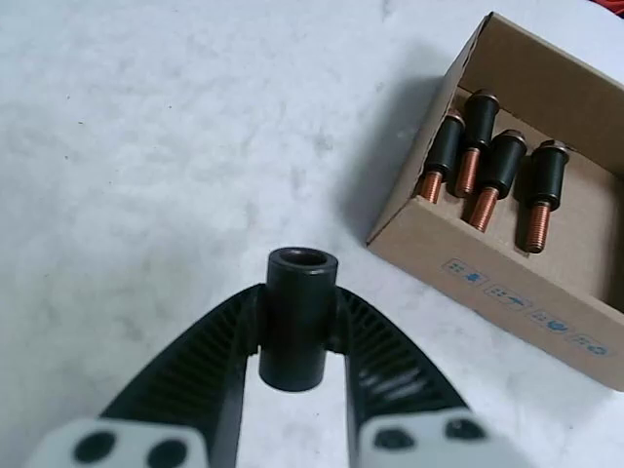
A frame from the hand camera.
Along the viewing direction, how far away is the black sleeve at pixel (297, 312)? about 12.1 centimeters
Along the viewing direction, how far away is the surface at (506, 49)? about 24.5 centimeters
Along the viewing direction, how far away is the surface at (522, 346)? about 21.9 centimeters
Along the viewing direction, how far away is the surface at (601, 447)? about 20.1 centimeters
Along the viewing direction, how far away is the cardboard box at pixel (487, 283)? about 19.5 centimeters
